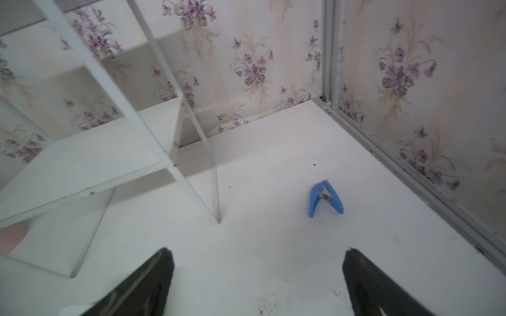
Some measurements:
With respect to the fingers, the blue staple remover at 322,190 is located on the right.
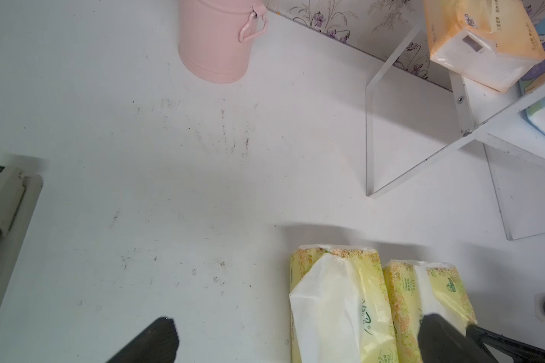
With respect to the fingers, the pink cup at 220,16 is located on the left.
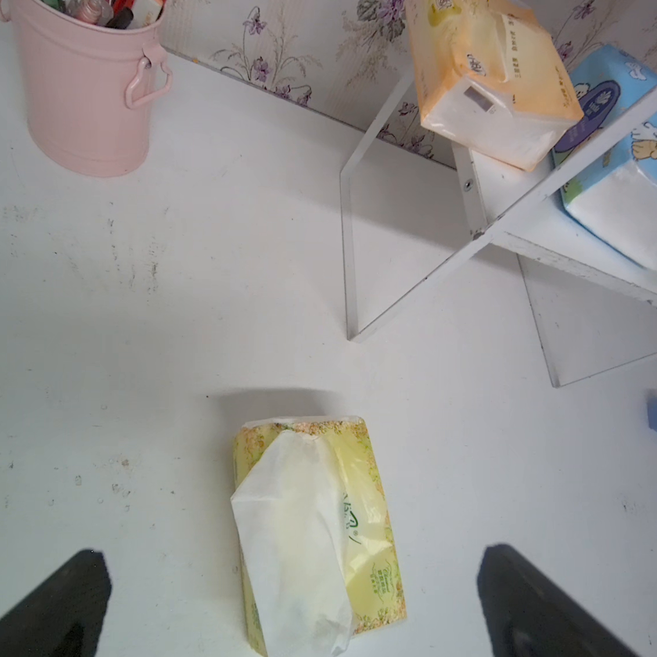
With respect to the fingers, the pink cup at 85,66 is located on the left.
